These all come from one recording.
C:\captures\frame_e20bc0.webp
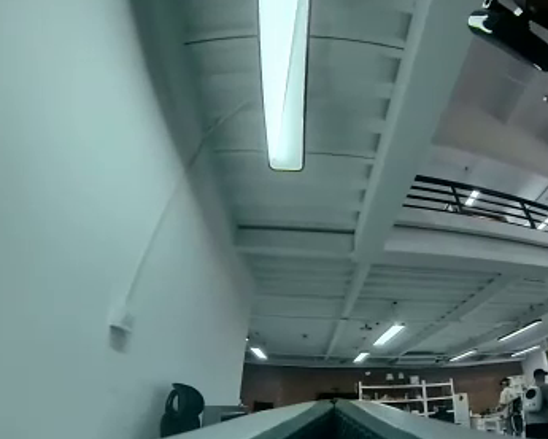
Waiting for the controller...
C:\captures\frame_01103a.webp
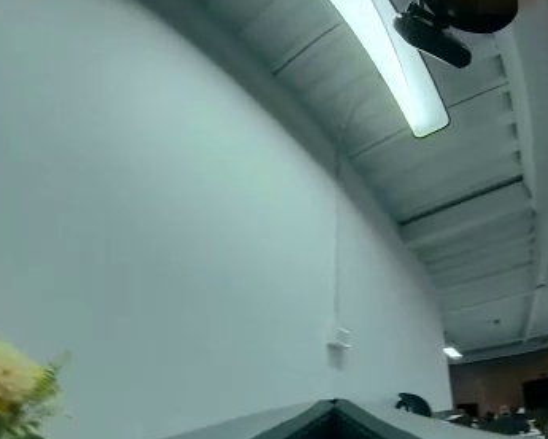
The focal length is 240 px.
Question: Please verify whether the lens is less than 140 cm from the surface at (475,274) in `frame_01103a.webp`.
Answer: no

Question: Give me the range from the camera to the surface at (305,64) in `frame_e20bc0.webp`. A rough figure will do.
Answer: The surface at (305,64) in `frame_e20bc0.webp` has a depth from the camera of 96 cm.

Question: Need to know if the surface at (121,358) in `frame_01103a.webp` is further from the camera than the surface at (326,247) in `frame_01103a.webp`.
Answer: no

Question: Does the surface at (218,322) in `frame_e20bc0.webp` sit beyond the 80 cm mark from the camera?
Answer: yes

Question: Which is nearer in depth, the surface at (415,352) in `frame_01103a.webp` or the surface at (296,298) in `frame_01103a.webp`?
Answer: Between the surface at (296,298) in `frame_01103a.webp` and the surface at (415,352) in `frame_01103a.webp`, the nearer to the camera turns out to be the surface at (296,298) in `frame_01103a.webp`.

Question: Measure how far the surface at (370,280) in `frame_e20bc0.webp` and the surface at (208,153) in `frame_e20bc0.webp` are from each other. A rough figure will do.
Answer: distance from the surface at (370,280) in `frame_e20bc0.webp` to the surface at (208,153) in `frame_e20bc0.webp` is roughly 239 cm

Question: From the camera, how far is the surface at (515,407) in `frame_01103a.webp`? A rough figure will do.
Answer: The surface at (515,407) in `frame_01103a.webp` appears at a camera distance of 225 cm.

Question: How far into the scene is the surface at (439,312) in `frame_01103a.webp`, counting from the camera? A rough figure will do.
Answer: From the lens, the surface at (439,312) in `frame_01103a.webp` is about 211 cm away.

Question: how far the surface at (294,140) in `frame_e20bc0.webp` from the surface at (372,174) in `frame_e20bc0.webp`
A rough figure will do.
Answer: The vector from the surface at (294,140) in `frame_e20bc0.webp` to the surface at (372,174) in `frame_e20bc0.webp` has a length of 75 cm.

